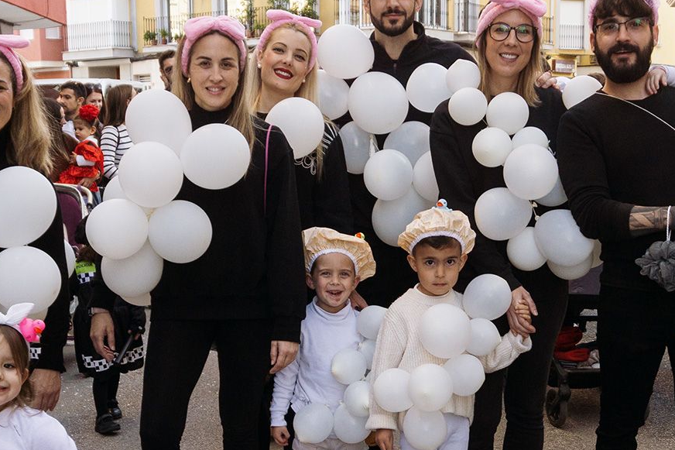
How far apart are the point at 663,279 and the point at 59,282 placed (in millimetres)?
2057

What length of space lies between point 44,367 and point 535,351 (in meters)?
1.86

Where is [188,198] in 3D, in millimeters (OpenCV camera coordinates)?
(-541, -91, 3576)

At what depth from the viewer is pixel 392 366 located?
3.59 metres

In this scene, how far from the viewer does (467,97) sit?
370cm

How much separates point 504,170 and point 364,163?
0.70 m

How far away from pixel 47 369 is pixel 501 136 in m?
1.84

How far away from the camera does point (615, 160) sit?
11.7ft

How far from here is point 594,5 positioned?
3678 millimetres

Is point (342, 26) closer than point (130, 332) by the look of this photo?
Yes

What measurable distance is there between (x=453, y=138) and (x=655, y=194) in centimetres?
78

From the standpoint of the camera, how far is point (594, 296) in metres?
5.85

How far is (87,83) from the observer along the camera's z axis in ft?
39.0

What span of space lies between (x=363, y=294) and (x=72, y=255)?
50.3 inches

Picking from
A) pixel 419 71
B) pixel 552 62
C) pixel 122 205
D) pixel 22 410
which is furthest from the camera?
pixel 552 62

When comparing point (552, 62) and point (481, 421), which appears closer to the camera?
point (481, 421)

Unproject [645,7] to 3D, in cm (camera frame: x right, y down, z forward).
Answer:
(111, -78, 359)

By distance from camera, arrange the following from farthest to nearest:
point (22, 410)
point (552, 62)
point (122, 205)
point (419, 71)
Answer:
point (552, 62) > point (419, 71) > point (122, 205) > point (22, 410)

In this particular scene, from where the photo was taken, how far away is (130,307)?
601 cm

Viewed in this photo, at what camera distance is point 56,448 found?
8.66ft

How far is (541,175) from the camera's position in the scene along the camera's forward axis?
3.61 metres

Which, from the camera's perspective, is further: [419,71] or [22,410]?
[419,71]

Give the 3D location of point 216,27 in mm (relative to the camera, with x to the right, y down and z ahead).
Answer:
(-441, -713, 3648)
